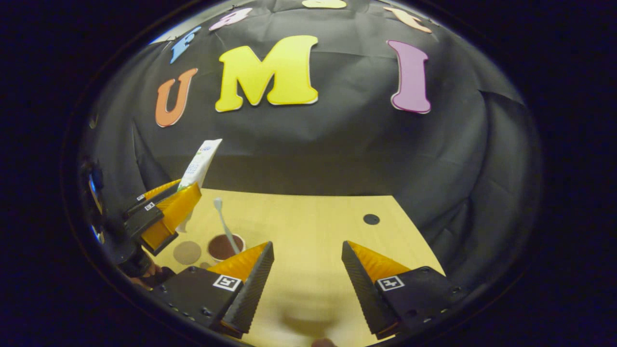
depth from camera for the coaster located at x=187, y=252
~26.7 cm
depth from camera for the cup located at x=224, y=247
~23.8 cm
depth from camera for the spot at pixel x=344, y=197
~51.5 cm
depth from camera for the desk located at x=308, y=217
~42.5 cm
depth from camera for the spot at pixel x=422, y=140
~38.9 cm
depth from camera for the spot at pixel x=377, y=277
~7.7 cm
